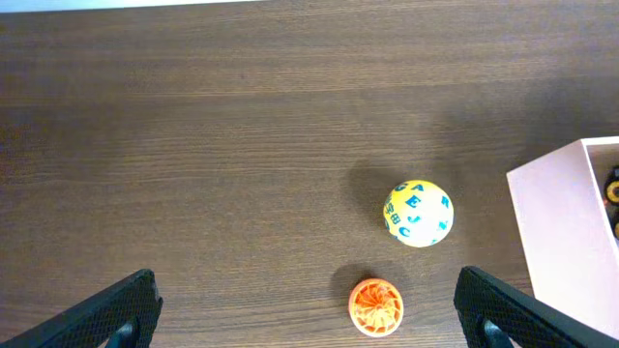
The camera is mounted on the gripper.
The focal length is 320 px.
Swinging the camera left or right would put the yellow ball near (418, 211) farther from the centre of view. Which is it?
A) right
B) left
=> B
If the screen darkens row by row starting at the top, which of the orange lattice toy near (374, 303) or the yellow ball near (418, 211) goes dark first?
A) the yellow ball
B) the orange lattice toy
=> A
